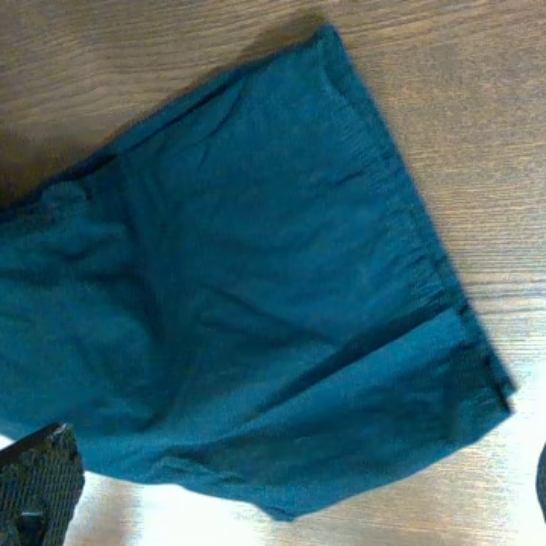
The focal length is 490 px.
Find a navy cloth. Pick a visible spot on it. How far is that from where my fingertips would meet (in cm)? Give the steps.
Where the fingertips would meet: at (308, 452), depth ≈ 9.5 cm
Navy cloth: at (203, 305), depth ≈ 37.3 cm
Forward = object depth - fingertip depth = 37.3 - 9.5 = 27.8 cm
Right of the fingertips ≈ -8.0 cm
Down from the fingertips ≈ -0.9 cm
Distance = √(forward² + right² + down²) = √(27.8² + (-8.0)² + (-0.9)²) = 28.9 cm
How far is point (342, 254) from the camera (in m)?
0.34
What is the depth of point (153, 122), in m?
0.35
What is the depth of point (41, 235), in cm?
36.2
